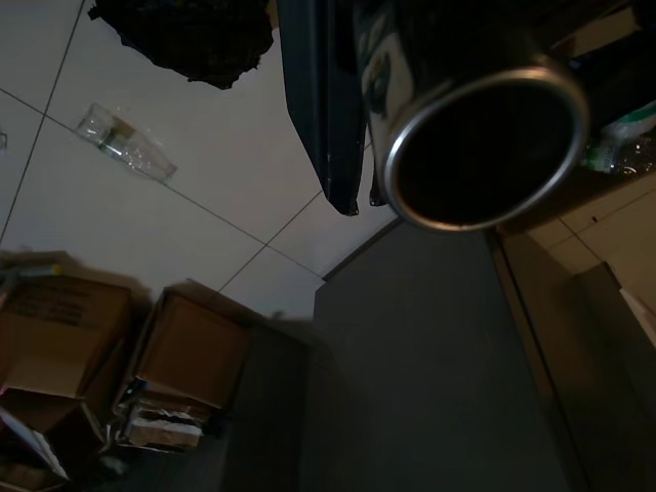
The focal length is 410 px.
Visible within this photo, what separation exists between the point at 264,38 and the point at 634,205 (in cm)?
90.3

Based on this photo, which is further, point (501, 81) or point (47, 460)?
point (47, 460)

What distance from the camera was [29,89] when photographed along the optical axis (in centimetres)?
81.3

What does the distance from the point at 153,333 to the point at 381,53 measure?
1.168m

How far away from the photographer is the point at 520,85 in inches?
2.70

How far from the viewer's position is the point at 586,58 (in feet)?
2.136

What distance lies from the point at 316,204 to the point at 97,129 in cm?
50.0

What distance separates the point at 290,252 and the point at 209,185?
282 mm

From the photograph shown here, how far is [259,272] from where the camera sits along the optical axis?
1.164 m

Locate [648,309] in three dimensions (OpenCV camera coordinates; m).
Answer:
(0.983, 0.164, 1.210)

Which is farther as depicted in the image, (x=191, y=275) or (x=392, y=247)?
(x=191, y=275)

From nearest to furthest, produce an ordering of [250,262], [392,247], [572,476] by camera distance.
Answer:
1. [572,476]
2. [392,247]
3. [250,262]

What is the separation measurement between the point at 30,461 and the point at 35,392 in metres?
0.237

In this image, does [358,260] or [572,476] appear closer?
[572,476]

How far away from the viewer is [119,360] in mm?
1172

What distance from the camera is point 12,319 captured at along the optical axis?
1054 mm

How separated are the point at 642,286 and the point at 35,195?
5.419ft

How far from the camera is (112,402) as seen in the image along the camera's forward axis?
3.744 feet

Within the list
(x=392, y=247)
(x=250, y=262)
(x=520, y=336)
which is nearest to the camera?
(x=520, y=336)

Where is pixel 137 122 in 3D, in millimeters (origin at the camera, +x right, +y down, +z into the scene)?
(-402, -283, 851)

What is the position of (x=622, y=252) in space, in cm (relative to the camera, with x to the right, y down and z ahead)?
(77.9, -0.7, 104.2)

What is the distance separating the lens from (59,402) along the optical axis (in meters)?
1.005

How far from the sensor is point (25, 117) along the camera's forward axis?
2.800 feet
